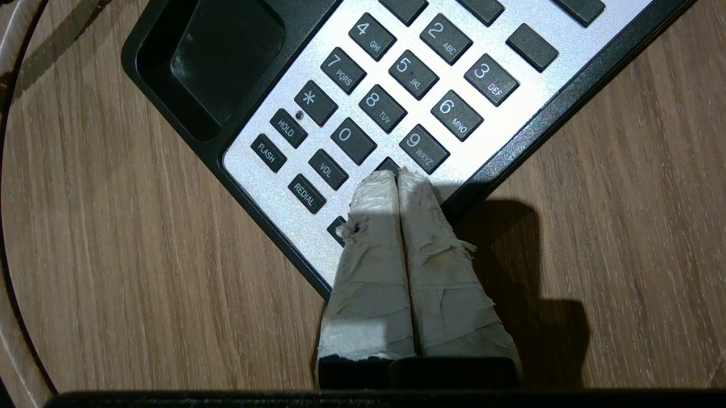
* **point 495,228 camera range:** 15 cm
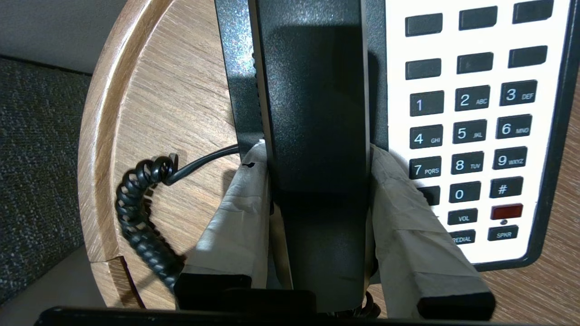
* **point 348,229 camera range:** 9 cm
